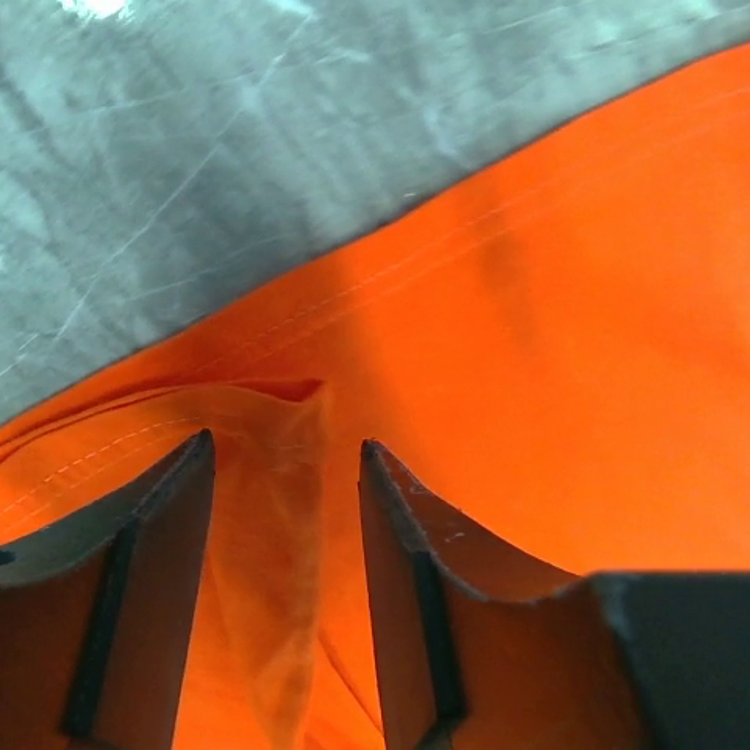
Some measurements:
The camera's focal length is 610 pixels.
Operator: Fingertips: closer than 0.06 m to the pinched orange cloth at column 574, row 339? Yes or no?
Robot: no
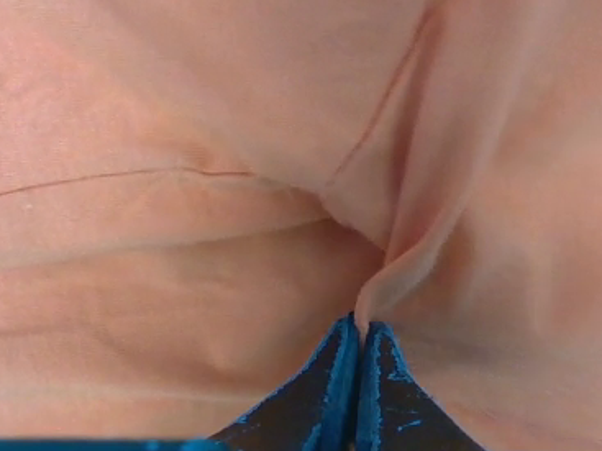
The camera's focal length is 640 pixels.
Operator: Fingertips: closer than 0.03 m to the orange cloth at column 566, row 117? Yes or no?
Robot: no
